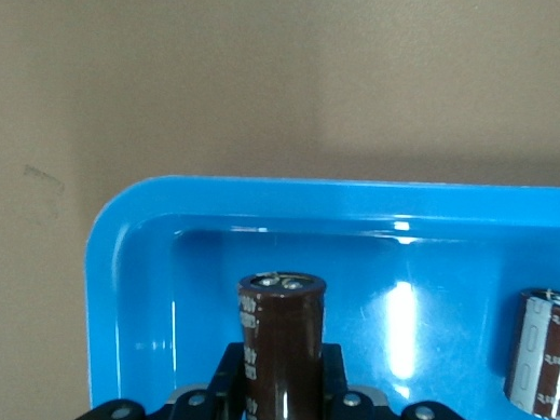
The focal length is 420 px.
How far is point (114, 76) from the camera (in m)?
0.179
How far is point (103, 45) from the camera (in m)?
0.177
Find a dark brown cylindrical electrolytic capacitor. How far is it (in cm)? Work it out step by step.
Position in the image: (282, 367)
Edge pixels: (245, 375), (323, 375)
Apparent size = 323 - 245 = 78 px
Actual size ≈ 2.5 cm
Depth = focal length * actual size / apparent size = 420 * 2.5 / 78 = 13.5 cm
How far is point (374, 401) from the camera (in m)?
0.128
